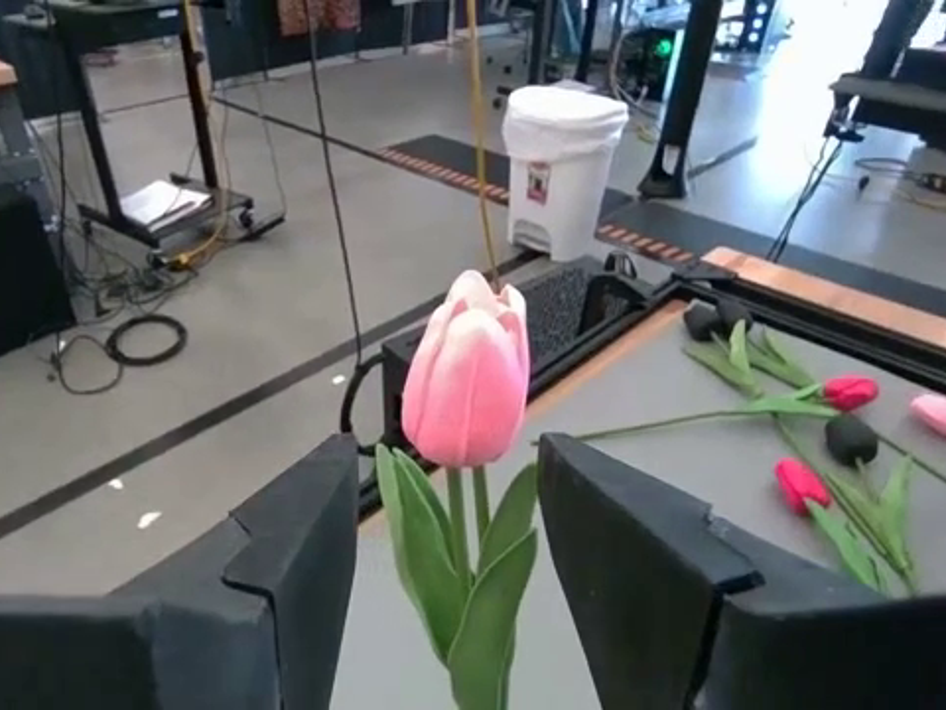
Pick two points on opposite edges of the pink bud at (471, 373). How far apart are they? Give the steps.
Real size ≈ 3.1 cm
Edges: (417, 352), (527, 396)
Apparent size = √((527 − 417)² + (396 − 352)²) = 118 px
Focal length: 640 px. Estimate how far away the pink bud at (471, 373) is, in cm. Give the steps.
Distance from the camera = focal length × real size / apparent size = 640 × 3.1 / 118 = 16.8 cm
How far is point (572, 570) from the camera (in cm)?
9.0
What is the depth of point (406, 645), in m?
0.432
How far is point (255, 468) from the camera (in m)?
1.729
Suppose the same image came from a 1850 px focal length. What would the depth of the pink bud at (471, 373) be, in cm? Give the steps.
Distance from the camera = focal length × real size / apparent size = 1850 × 3.1 / 118 = 48.6 cm
